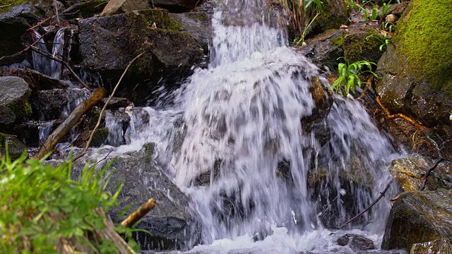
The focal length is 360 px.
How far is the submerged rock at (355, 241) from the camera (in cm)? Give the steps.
Edges: (336, 241), (374, 245)
Physical size ≈ 37.9 cm
Size in the image = √((374 − 336)² + (245 − 241)²) = 38 px
Depth = focal length × physical size / size in the image = 360 × 37.9 / 38 = 359.1 cm
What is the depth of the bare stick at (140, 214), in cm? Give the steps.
Edges: (123, 226), (155, 200)
Physical size ≈ 16.6 cm
Size in the image = √((155 − 123)² + (226 − 200)²) = 41 px
Depth = focal length × physical size / size in the image = 360 × 16.6 / 41 = 145.8 cm
